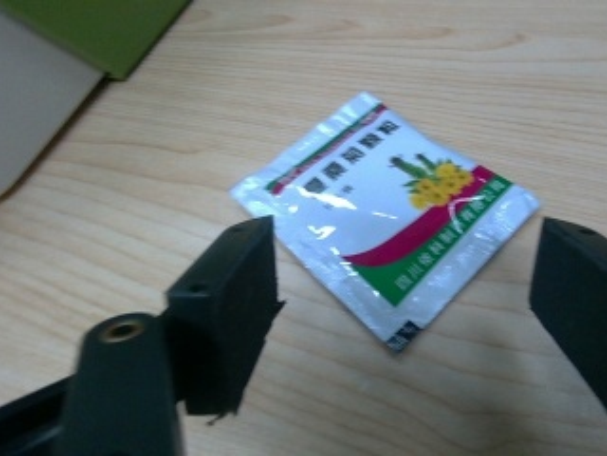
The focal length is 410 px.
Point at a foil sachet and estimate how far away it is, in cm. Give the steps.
Location: (386, 213)
Edge pixels: (314, 274), (439, 144)
Apparent size = √((439 − 314)² + (274 − 144)²) = 180 px
Physical size ≈ 6.4 cm
Distance = focal length × physical size / apparent size = 410 × 6.4 / 180 = 14.6 cm
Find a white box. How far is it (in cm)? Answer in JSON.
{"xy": [8, 114], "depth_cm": 16.2}
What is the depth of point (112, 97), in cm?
19.8
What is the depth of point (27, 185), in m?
0.173
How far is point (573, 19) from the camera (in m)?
0.187
